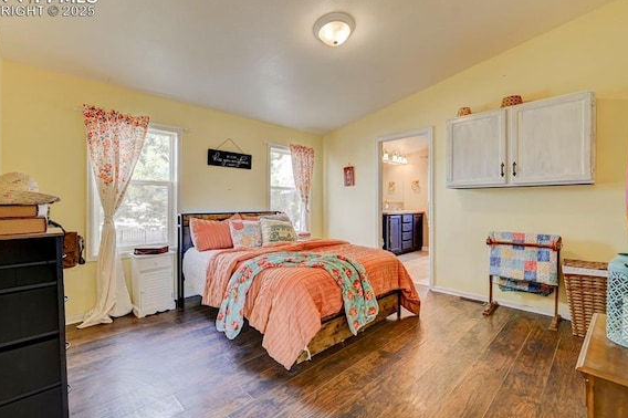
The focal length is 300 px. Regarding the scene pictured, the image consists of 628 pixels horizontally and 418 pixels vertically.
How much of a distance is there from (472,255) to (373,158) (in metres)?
2.00

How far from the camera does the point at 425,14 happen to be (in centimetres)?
265

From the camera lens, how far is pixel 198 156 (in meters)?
3.91

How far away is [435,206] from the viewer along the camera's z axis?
4094 mm

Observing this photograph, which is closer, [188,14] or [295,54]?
[188,14]

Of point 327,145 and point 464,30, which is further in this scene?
point 327,145

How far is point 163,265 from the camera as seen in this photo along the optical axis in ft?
10.8

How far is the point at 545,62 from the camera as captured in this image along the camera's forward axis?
3211 mm

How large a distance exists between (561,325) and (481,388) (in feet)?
5.36

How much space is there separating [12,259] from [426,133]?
13.7 feet

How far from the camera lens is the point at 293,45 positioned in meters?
2.82

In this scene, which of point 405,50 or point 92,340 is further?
point 405,50

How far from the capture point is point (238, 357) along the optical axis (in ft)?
7.70

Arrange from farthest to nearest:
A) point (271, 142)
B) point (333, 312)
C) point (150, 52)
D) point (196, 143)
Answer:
point (271, 142), point (196, 143), point (150, 52), point (333, 312)

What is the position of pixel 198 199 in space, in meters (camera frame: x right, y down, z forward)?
(-1.49, -0.12, 3.90)

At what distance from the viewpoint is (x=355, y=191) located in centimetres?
506

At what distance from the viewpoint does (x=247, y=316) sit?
242 cm

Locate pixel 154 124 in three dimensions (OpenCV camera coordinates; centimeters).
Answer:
(-184, -97, 351)

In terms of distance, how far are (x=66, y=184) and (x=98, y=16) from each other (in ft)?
5.32

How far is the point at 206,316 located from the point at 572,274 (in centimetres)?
351

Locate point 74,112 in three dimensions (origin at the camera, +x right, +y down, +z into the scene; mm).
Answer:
(-2377, -957, 3023)

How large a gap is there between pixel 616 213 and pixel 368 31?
2.86 metres

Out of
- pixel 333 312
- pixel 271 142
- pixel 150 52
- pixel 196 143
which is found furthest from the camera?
pixel 271 142
